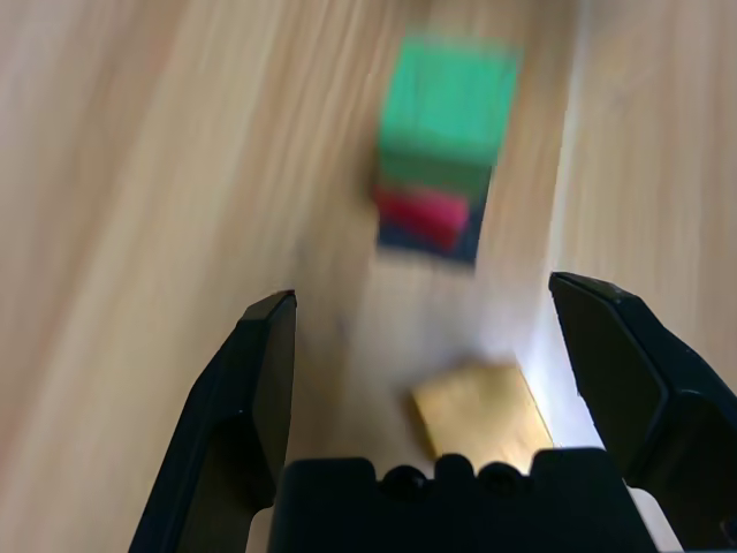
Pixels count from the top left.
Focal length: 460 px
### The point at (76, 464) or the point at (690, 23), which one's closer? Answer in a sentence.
Checking the point at (690, 23) against the point at (76, 464), the one with less depth is the point at (76, 464).

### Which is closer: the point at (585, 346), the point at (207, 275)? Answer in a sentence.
Depth-wise, of the point at (585, 346) and the point at (207, 275), the nearer is the point at (585, 346).

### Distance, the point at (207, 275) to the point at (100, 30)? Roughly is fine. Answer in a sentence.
A straight line from the point at (207, 275) to the point at (100, 30) would be 150mm long.

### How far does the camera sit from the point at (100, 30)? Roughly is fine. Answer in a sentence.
Relative to the camera, the point at (100, 30) sits at a depth of 246mm.

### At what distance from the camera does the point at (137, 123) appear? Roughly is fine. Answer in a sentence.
The point at (137, 123) sits 242mm from the camera.

